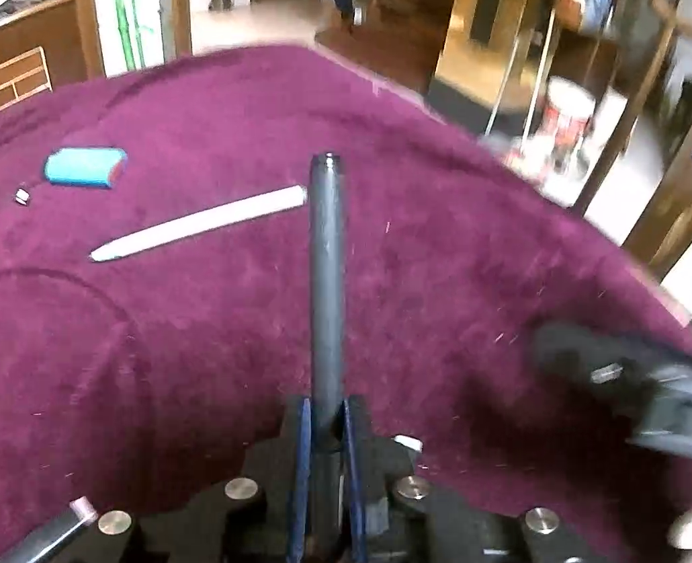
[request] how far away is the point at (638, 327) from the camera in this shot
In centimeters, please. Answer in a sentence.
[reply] The camera is separated from the point at (638, 327) by 23.3 cm.
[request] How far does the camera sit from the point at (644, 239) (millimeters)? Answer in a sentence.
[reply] The z-distance from the camera to the point at (644, 239) is 649 mm.
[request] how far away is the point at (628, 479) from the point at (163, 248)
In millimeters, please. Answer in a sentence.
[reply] The vector from the point at (163, 248) to the point at (628, 479) has a length of 306 mm.
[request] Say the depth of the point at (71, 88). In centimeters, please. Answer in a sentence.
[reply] Measured from the camera, the point at (71, 88) is 39.9 cm away.
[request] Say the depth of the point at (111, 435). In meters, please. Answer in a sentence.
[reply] The distance from the camera to the point at (111, 435) is 0.159 m.
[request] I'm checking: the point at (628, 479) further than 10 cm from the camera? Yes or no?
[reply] Yes.
